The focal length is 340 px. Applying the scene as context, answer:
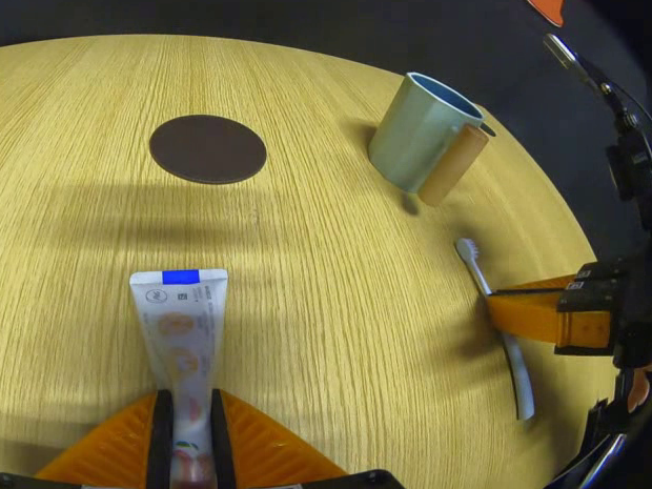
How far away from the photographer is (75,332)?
0.431 feet

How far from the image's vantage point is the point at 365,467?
0.517 ft

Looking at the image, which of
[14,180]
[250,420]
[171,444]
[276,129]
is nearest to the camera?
[171,444]

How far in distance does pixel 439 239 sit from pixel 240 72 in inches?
12.24

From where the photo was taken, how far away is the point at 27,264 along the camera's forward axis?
0.14 meters

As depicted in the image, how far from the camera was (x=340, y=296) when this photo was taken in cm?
21.6

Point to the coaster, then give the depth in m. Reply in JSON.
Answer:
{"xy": [207, 149], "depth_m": 0.248}

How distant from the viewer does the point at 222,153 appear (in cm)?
25.3

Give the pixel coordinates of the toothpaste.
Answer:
(181, 320)

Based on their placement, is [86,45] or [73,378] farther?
[86,45]

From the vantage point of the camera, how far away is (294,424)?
15.7cm

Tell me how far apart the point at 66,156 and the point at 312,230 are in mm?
200

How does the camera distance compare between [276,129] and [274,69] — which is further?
[274,69]

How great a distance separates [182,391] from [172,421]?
15mm

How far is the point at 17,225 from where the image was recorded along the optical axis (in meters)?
0.14

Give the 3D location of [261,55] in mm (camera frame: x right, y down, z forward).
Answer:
(-65, -312, 418)

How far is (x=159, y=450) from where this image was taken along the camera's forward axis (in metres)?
0.08

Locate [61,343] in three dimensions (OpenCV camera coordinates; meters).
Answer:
(-0.129, 0.060, 0.125)

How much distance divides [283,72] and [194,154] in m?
0.24
